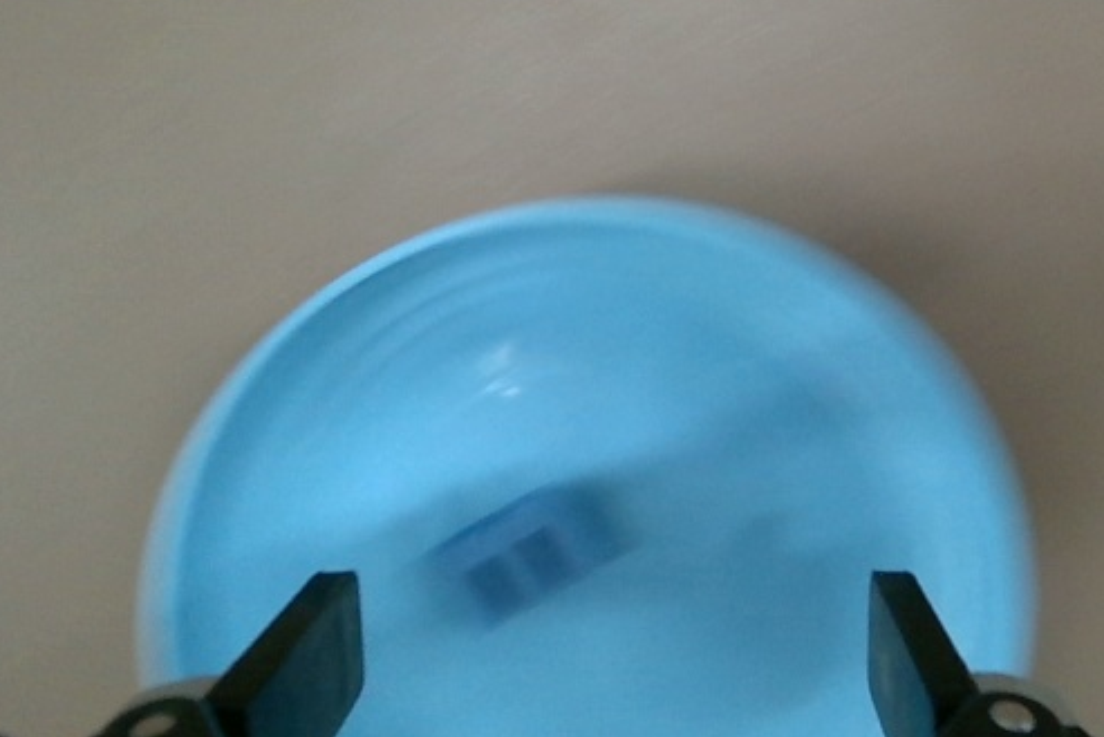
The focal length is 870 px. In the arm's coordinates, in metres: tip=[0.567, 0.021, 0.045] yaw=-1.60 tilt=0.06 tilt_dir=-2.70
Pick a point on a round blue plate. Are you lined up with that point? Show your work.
Round blue plate: pixel (399, 366)
Going straight down, the gripper lands at: (624, 489)
Offset right in the image ≈ -0.052 m
Offset up in the image ≈ 0.032 m
Image right, in the arm's axes = (cos(yaw), sin(yaw)) = (cos(-1.60), sin(-1.60)) = (-0.029, -1.000)
Image up, in the arm's axes = (-sin(yaw), cos(yaw)) = (1.000, -0.029)
Move = offset right × image right + offset up × image up = -0.052 × (-0.029, -1.000) + 0.032 × (1.000, -0.029) = (0.034, 0.051) m
Target = tip + move = (0.567, 0.021) + (0.034, 0.051) = (0.601, 0.072) m
Distance to move = √(0.034² + 0.051²) = 0.061 m
Lined up (within 0.02 m)? 0.061 ≥ 0.02, so no
